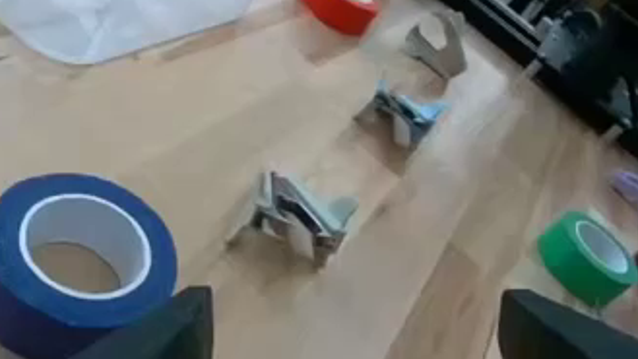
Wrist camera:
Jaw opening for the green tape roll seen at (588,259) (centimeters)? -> I'd say 5.8 cm.
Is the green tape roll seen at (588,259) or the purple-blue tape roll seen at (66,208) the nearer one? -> The nearer one is the purple-blue tape roll.
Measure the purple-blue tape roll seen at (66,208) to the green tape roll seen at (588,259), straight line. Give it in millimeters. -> 315 mm or so.
